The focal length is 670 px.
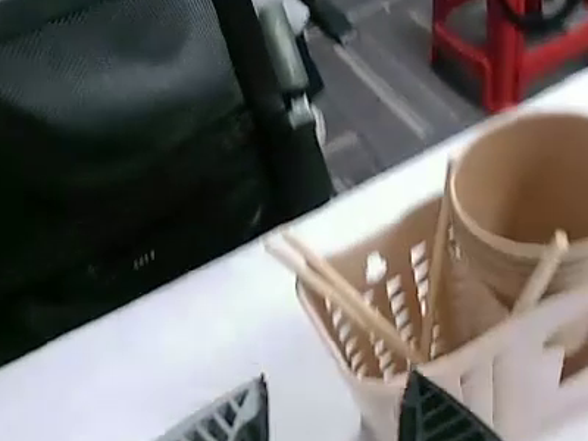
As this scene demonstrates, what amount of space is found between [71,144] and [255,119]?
186 millimetres

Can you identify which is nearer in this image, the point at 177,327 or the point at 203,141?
the point at 177,327

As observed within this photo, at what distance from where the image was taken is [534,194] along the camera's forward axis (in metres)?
0.295

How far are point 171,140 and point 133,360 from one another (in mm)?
304

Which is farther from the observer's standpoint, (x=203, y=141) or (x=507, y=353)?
(x=203, y=141)

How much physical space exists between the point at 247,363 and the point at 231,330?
3.0 cm

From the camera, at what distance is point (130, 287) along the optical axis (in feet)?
2.560

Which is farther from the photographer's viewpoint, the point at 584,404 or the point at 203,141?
the point at 203,141

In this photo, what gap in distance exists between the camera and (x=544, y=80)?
1531 millimetres

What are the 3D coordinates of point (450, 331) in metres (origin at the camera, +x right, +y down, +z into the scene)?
(0.075, 0.053, 0.319)

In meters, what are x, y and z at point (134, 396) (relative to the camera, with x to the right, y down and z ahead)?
(-0.107, 0.118, 0.444)

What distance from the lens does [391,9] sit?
182.3 centimetres

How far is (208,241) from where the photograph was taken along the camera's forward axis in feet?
2.561

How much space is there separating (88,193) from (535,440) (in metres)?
0.520

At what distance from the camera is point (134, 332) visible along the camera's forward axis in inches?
18.57

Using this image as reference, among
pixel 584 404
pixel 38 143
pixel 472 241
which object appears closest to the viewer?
pixel 472 241

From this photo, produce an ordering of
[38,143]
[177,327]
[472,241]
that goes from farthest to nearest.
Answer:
[38,143], [177,327], [472,241]

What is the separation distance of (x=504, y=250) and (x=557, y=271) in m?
0.020

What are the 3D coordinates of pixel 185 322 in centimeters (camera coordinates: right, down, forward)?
(-7.6, 7.2, 46.6)

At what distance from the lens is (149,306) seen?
1.575 feet

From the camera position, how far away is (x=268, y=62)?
0.652 m

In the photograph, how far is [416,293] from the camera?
12.86 inches

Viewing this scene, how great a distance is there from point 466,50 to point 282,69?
933 mm
